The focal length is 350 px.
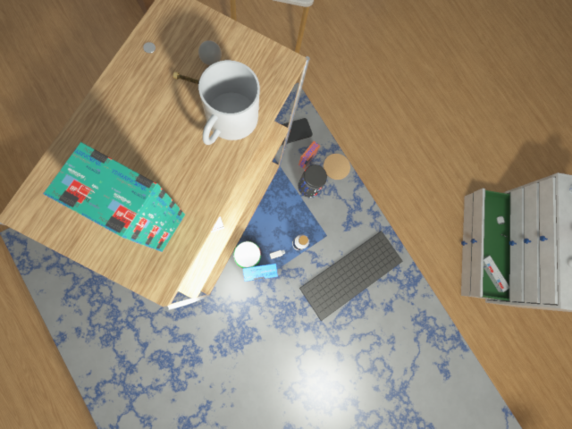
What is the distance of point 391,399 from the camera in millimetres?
1166

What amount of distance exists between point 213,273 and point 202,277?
0.308 meters

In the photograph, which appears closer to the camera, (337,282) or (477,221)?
(337,282)

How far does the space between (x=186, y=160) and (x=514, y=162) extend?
2.300 meters

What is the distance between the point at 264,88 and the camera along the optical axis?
64.1 centimetres

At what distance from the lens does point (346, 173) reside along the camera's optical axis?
51.06 inches

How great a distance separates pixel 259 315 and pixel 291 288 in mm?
140

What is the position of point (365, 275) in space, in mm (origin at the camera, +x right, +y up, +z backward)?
(275, -211, -1219)

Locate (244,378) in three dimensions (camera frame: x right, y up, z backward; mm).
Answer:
(-133, -524, -1132)

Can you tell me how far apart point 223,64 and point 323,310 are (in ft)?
2.866

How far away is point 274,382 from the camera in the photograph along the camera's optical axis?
1.139 meters

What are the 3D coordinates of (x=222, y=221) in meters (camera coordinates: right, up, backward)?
(-0.162, -0.017, -0.895)

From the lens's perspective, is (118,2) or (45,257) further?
(118,2)

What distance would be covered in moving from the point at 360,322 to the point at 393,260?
0.794 feet

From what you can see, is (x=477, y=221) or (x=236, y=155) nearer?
(x=236, y=155)

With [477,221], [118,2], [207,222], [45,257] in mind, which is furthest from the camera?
[118,2]

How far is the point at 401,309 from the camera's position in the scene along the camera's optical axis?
122.7 centimetres

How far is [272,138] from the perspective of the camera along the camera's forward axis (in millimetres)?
952

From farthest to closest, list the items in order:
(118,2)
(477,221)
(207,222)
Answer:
(118,2), (477,221), (207,222)

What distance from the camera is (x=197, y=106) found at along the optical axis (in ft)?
2.035

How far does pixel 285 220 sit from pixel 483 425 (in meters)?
0.954

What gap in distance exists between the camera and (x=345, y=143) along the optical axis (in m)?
2.133

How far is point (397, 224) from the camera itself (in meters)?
2.069
